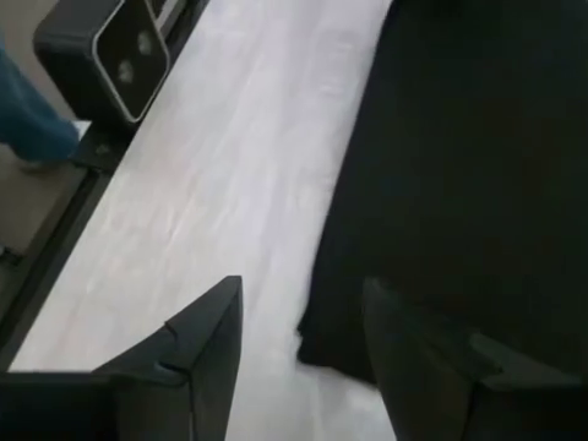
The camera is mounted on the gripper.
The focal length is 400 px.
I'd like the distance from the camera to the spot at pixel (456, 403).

6.4 centimeters

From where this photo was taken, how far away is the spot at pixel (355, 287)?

15.7 centimeters

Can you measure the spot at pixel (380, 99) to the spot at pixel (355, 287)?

9.8 centimeters

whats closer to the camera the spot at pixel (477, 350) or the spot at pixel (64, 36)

the spot at pixel (477, 350)

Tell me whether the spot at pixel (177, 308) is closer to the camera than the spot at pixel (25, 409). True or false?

false

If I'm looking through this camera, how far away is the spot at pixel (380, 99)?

19.9 centimeters

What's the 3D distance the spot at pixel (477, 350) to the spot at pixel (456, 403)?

0.9 centimeters

